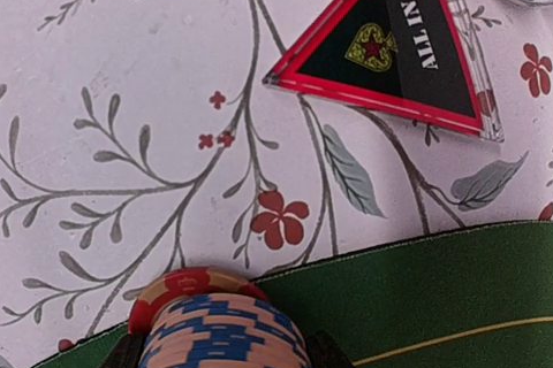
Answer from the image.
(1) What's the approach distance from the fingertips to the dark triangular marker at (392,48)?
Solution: 3.1 centimeters from the fingertips.
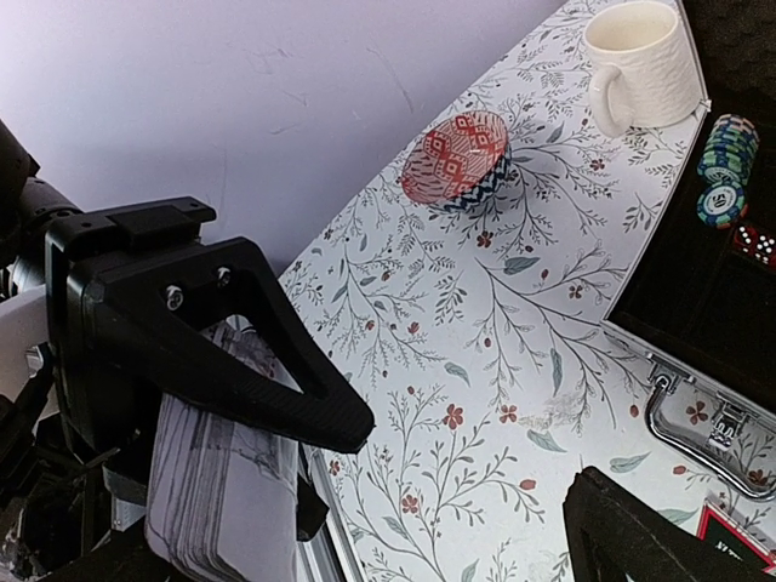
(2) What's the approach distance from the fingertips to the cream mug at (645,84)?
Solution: 24.6 centimeters from the fingertips.
